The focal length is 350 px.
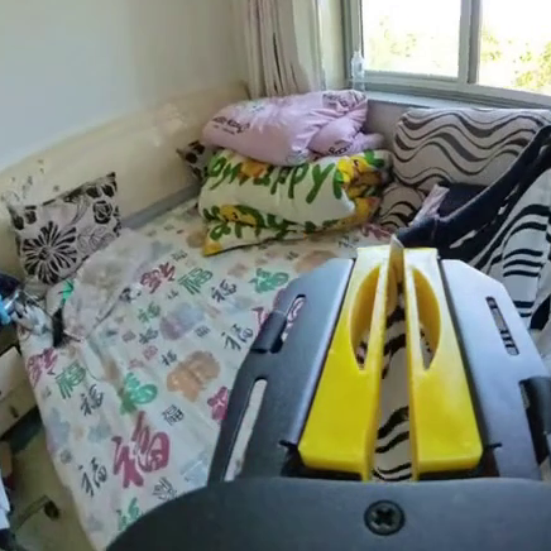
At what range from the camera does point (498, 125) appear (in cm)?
117.0

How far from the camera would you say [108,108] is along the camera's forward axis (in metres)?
2.166

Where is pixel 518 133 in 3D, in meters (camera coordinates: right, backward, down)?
(0.938, -1.095, -0.570)

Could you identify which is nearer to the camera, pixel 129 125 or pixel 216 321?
pixel 216 321

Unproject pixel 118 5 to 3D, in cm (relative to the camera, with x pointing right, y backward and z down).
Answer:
(-119.3, -188.1, -166.4)

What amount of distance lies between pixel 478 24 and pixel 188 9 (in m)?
2.006

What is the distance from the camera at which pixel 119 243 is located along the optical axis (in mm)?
2135

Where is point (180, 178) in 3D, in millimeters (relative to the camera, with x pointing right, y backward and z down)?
(-732, -2596, -684)

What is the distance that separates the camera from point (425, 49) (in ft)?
5.403

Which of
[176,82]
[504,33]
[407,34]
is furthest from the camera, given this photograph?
[176,82]

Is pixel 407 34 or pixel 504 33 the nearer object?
pixel 504 33

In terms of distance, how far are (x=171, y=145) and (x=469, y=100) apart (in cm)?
200.8

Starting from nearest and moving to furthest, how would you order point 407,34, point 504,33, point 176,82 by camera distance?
point 504,33, point 407,34, point 176,82

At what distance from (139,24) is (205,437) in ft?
8.049

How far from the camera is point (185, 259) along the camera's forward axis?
1996mm

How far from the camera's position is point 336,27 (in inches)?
76.76

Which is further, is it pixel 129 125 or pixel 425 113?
pixel 129 125

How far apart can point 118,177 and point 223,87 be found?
3.420 ft

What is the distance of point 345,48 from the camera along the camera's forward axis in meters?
2.022

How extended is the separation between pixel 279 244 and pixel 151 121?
4.469 ft

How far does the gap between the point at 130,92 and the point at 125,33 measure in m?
0.406

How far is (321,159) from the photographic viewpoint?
5.493ft

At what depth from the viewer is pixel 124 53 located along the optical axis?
2.071 metres
